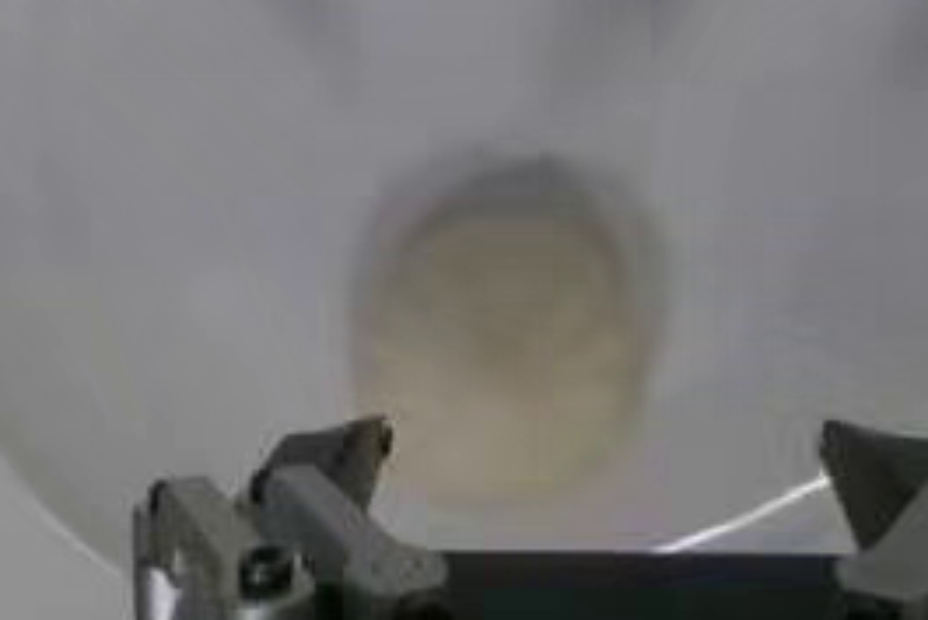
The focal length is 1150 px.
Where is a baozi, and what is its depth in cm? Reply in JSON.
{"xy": [513, 313], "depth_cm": 32.8}
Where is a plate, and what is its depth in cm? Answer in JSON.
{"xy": [124, 54], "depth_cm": 30.6}
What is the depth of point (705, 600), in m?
0.154
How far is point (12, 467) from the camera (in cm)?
30.8
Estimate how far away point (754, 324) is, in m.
0.338
